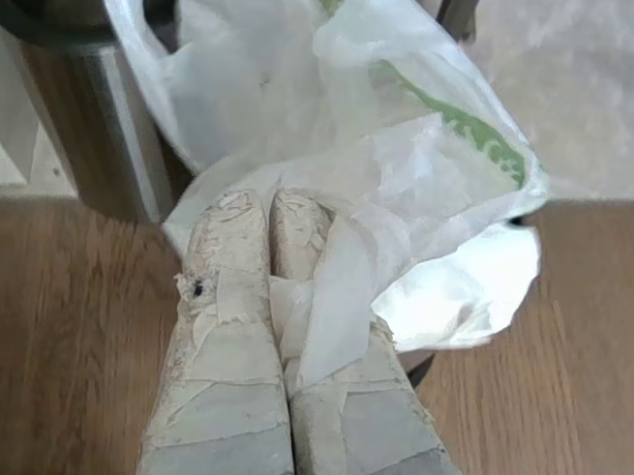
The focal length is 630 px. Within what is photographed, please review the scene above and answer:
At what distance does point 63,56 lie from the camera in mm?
476

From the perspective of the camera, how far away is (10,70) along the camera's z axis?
689mm

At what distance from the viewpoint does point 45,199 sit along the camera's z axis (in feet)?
2.460

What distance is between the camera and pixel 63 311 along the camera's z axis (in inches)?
27.46

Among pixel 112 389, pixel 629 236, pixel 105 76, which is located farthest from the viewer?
pixel 629 236

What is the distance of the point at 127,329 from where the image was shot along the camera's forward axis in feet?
2.289

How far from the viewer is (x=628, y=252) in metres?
0.805

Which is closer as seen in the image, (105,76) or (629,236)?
(105,76)

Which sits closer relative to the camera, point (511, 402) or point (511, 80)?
point (511, 402)

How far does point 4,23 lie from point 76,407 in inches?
16.13

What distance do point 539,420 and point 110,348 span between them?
1.567ft

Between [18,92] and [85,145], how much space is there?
0.197 m

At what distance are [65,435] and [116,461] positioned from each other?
0.213 feet

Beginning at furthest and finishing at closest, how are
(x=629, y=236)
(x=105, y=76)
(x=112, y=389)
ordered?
(x=629, y=236) → (x=112, y=389) → (x=105, y=76)

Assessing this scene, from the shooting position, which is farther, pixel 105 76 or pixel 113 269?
pixel 113 269

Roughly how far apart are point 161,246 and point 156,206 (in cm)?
5.2

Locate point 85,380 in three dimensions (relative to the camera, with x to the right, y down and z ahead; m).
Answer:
(-0.261, 0.162, 0.670)

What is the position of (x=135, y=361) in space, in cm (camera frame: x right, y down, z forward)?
(-20.8, 14.1, 68.5)

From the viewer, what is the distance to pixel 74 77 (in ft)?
1.643

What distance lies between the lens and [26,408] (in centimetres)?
65.1

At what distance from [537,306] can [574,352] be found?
0.205ft

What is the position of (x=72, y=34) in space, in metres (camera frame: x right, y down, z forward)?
(-0.195, -0.163, 0.474)

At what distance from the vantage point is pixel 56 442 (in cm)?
64.2
